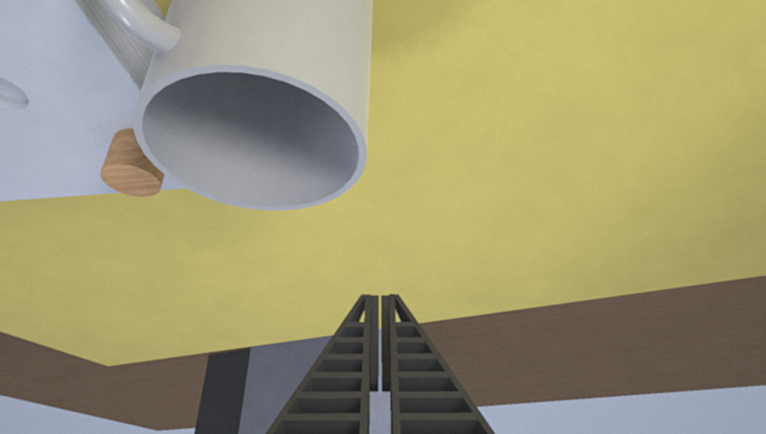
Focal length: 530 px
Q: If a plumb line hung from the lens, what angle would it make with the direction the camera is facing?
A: About 59 deg.
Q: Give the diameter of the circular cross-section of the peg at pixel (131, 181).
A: About 3 centimetres.
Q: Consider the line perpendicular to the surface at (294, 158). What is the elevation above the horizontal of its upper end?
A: About 0 deg.
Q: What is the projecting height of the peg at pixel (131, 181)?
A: About 2 centimetres.
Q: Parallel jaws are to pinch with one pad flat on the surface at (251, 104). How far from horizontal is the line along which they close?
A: About 0 deg.
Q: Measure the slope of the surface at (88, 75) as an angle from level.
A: About 0 deg.
